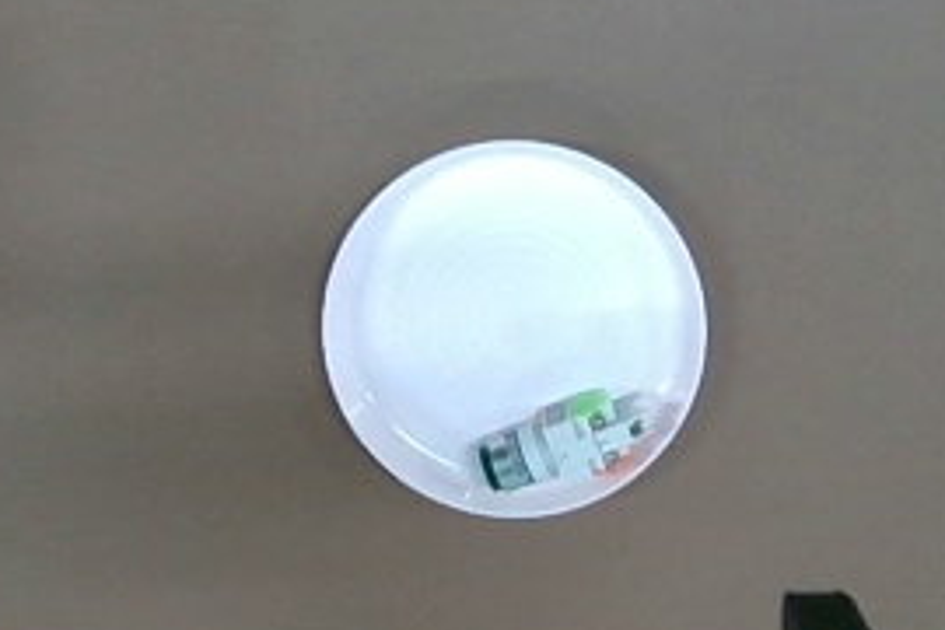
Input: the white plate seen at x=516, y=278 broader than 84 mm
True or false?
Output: true
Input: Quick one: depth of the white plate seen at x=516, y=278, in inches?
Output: Roughly 26.0 in.
